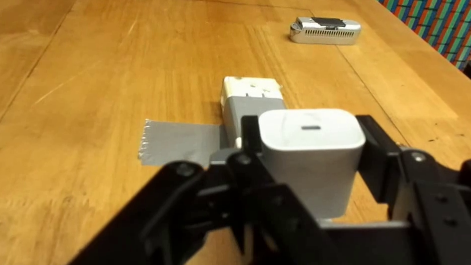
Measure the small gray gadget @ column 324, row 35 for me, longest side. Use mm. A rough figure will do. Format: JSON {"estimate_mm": 87}
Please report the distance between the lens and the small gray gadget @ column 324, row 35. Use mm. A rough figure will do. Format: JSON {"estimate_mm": 434}
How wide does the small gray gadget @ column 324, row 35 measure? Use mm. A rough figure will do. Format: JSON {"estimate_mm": 30}
